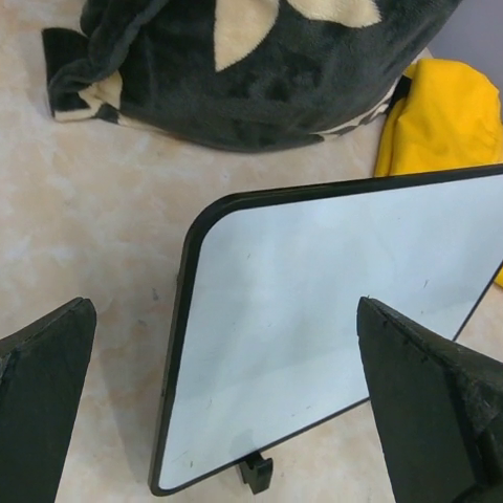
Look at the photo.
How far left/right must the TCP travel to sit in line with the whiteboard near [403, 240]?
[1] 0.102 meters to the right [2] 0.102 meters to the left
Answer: 1
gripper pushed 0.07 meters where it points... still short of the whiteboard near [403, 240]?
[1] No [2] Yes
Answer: 2
